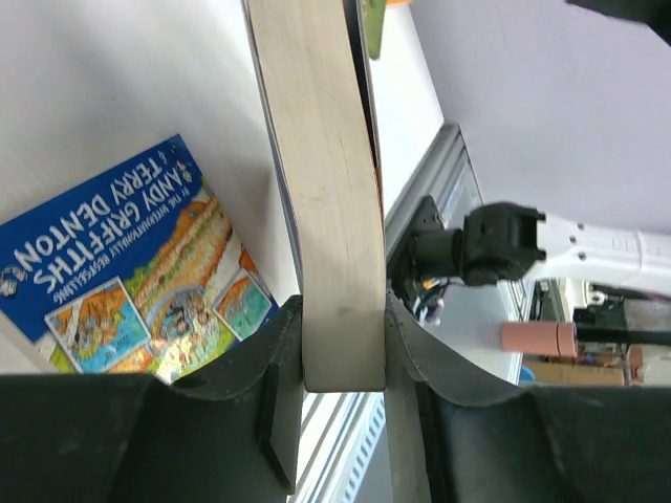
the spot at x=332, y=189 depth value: 12 cm
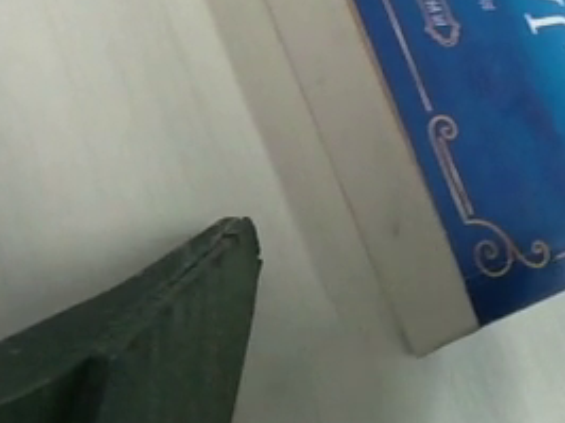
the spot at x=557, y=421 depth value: 17 cm
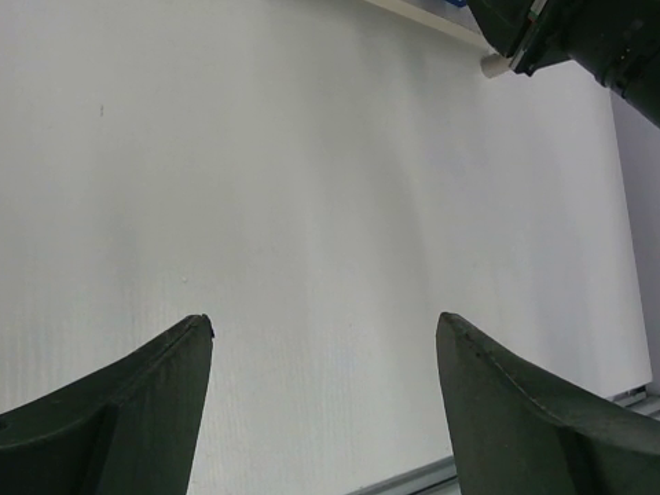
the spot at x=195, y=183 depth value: 36 cm
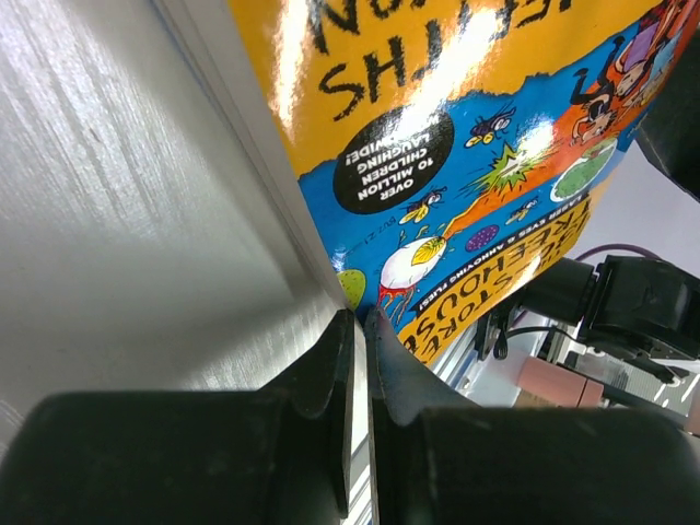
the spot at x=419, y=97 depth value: 10 cm
